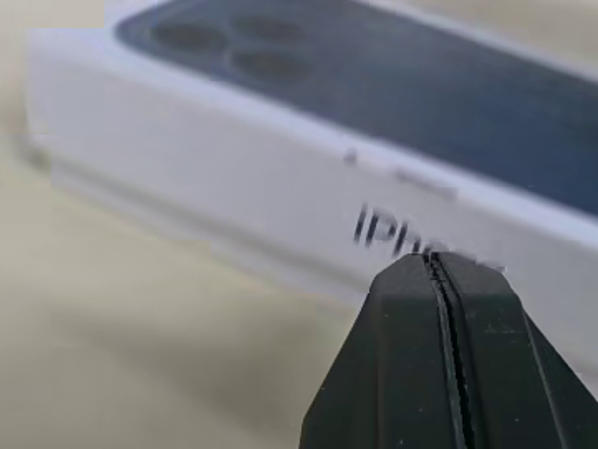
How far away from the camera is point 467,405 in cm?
6.1

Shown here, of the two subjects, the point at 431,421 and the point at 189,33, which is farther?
the point at 189,33

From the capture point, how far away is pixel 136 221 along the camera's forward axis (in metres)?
0.154

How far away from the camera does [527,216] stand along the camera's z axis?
11.1 centimetres

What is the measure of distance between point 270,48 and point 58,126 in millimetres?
49

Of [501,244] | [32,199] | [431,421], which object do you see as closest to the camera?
[431,421]

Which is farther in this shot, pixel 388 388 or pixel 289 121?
pixel 289 121

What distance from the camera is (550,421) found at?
6.1cm

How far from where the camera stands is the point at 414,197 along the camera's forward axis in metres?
0.116

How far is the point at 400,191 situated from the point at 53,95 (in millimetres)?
76

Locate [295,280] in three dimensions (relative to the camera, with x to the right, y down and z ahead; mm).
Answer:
(0, 12, 143)

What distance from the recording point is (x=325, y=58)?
0.490ft

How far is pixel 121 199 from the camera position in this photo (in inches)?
5.98

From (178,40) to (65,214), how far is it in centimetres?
4.7

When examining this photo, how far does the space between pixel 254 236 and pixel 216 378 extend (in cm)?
3.0

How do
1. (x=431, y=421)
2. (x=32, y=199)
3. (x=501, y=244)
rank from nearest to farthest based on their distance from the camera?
(x=431, y=421), (x=501, y=244), (x=32, y=199)

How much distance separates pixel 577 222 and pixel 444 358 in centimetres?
5.9

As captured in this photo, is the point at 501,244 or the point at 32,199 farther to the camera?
the point at 32,199

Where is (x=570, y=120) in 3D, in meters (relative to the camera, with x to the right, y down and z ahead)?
(0.066, -0.026, 0.153)

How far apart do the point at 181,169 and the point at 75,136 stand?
0.026 metres

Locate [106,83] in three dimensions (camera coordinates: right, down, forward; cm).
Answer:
(-3.7, -2.8, 13.3)

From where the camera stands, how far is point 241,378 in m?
0.129

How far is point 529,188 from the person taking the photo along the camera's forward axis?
0.118 m
